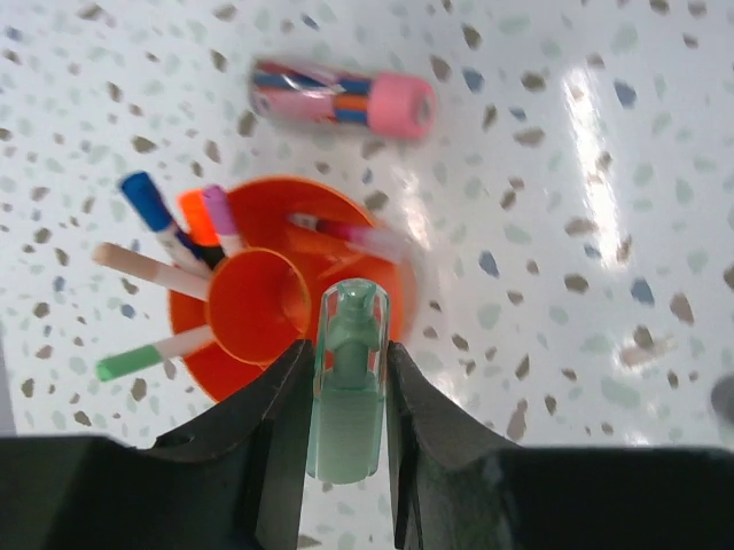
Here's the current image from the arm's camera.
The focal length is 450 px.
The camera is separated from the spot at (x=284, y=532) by 9.2 centimeters.
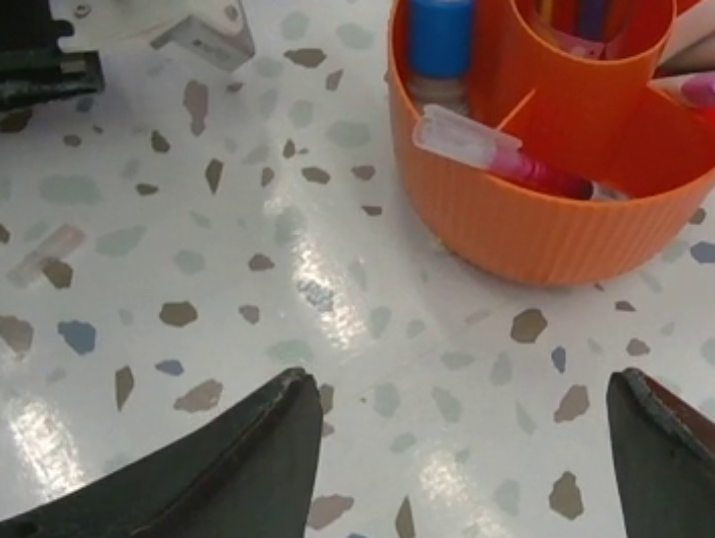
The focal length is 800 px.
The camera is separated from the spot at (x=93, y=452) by 34.0 centimeters.
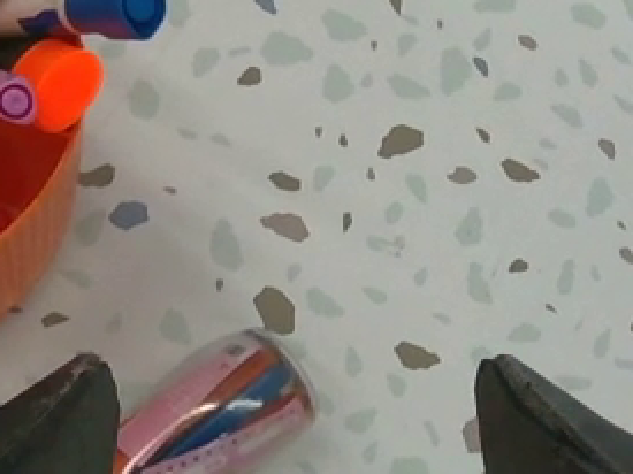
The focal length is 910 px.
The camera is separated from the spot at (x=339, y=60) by 42.3 centimeters.
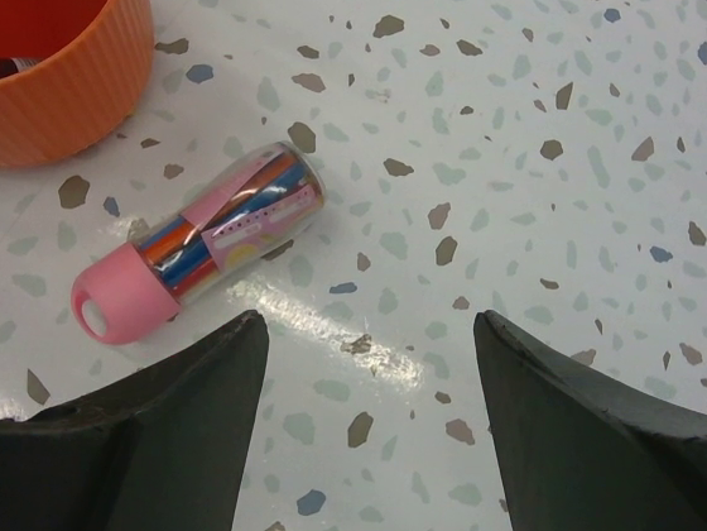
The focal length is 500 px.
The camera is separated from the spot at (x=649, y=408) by 7.4 centimeters.
